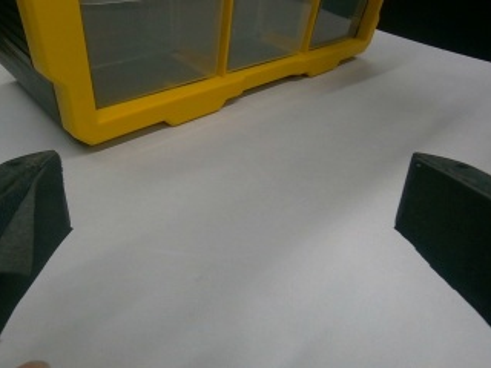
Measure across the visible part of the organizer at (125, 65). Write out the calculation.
True size ~ 31.4 cm
Edge pixels: (9, 72), (326, 72)
Apparent size = 326 - 9 = 317 px
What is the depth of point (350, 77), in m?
0.388
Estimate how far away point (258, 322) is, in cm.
14.5
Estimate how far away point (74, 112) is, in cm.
20.2
